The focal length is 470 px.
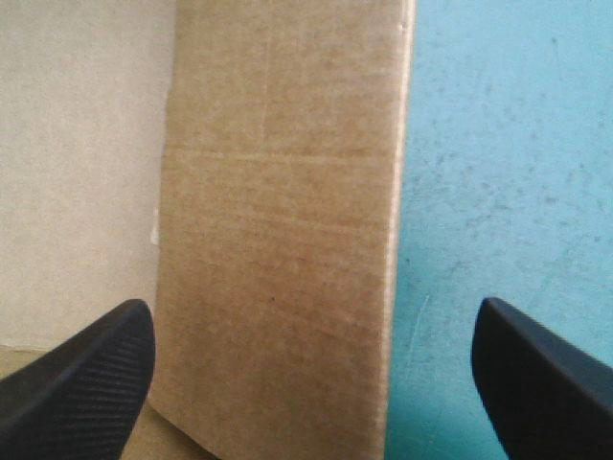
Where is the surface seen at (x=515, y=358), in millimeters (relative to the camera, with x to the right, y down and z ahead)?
(44, 32, 100)

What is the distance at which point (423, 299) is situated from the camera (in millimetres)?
216

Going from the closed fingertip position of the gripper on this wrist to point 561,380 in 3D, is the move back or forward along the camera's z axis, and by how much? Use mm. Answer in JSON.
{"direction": "back", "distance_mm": 38}

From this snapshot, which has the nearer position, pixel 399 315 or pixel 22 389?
pixel 22 389

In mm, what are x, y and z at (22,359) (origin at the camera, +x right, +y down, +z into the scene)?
(-130, 70, 219)

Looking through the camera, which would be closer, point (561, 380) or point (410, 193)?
point (561, 380)

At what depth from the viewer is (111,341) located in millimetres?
98

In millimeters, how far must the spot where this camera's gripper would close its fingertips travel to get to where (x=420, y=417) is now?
123

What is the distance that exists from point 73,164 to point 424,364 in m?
0.188

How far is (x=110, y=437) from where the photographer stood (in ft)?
0.327

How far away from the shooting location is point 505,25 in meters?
0.214

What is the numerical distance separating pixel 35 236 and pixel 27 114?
58mm

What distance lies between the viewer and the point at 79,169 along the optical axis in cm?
22.5

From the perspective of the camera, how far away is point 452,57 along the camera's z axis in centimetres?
21.5

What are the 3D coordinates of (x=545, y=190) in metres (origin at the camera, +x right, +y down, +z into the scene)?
(0.107, -0.008, 0.212)

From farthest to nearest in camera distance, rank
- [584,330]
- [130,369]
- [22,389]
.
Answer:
[584,330] → [130,369] → [22,389]

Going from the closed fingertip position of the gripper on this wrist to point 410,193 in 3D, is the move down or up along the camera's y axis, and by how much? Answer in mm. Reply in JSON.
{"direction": "up", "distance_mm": 39}

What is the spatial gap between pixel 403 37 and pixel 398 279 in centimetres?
13.0

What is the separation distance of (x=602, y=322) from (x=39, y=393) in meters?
0.220

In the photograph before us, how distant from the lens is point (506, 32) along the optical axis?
0.701 ft

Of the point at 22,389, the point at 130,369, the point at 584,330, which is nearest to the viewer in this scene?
the point at 22,389

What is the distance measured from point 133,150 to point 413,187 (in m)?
0.131

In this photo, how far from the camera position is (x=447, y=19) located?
215mm

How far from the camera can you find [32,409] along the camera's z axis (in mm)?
73

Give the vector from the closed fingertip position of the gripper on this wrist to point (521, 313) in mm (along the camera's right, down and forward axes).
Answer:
(48, -8, -14)

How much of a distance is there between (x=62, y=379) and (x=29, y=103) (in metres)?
0.188

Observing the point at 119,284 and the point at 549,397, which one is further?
the point at 119,284
